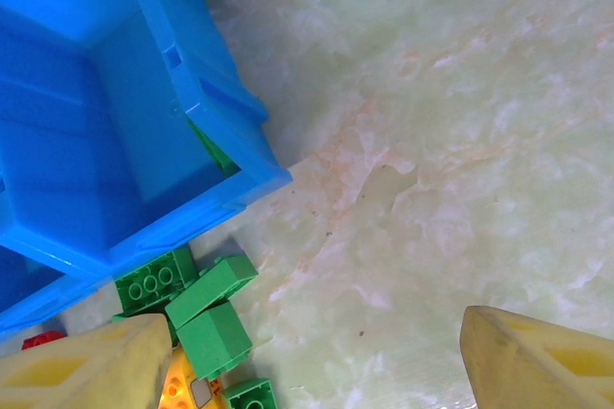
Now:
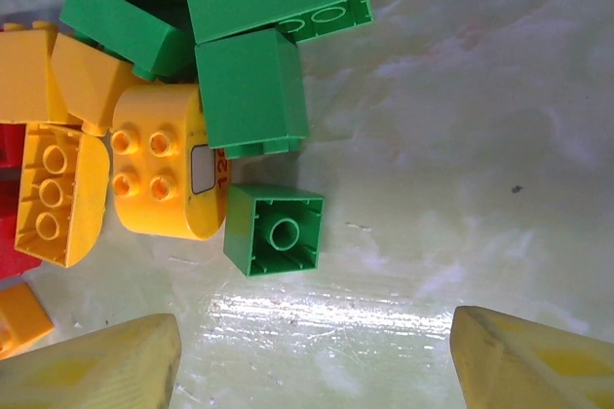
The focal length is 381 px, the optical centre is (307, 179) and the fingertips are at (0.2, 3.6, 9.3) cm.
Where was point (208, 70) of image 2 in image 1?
[185, 340]
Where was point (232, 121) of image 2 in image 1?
[204, 362]
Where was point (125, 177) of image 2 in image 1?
out of view
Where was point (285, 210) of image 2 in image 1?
[251, 396]
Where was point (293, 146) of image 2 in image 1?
[242, 358]
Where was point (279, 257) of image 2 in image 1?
out of view
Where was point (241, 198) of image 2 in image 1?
[224, 400]
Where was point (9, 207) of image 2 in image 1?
out of view
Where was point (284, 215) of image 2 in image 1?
[251, 399]
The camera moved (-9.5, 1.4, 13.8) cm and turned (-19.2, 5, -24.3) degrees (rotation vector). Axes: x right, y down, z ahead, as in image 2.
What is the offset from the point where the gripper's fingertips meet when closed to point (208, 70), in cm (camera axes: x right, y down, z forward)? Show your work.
In image 1: (185, 340)
Lens distortion: small
Corrected for the turn = (185, 340) rotated by (19.2, -5, 24.3) degrees = (127, 142)
Parallax in x = 127 − 208 = -81 px
Pixels from centre = 127 − 307 = -180 px
Depth = (focal length × move right − pixels from centre × move ahead) / parallax = (381 × (-9.5) − (-180) × 13.8) / (-81) = (-3619.5 − (-2484)) / (-81) = -1135.5 / (-81) = 14.0 cm
Right of the camera = (x − centre x) × depth / focal length = (208 − 307) × 14.0 / 381 = -3.6 cm
Down from the camera = (y − centre y) × depth / focal length = (70 − 179) × 14.0 / 381 = -4.0 cm
Offset = (right, down, depth) − fingertips = (-3.6, -4.0, 14.0) − (0.2, 3.6, 9.3) = (-3.8, -7.6, 4.7) cm
Between the fingers? no
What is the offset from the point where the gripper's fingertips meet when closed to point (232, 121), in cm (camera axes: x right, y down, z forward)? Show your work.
In image 1: (204, 362)
Lens distortion: small
Corrected for the turn = (204, 362) rotated by (19.2, -5, 24.3) degrees = (139, 168)
Parallax in x = 139 − 232 = -93 px
Pixels from centre = 139 − 307 = -168 px
Depth = (focal length × move right − pixels from centre × move ahead) / parallax = (381 × (-9.5) − (-168) × 13.8) / (-93) = (-3619.5 − (-2318.4)) / (-93) = -1301.1 / (-93) = 14.0 cm
Right of the camera = (x − centre x) × depth / focal length = (232 − 307) × 14.0 / 381 = -2.8 cm
Down from the camera = (y − centre y) × depth / focal length = (121 − 179) × 14.0 / 381 = -2.1 cm
Offset = (right, down, depth) − fingertips = (-2.8, -2.1, 14.0) − (0.2, 3.6, 9.3) = (-3.0, -5.7, 4.7) cm
Between the fingers? no
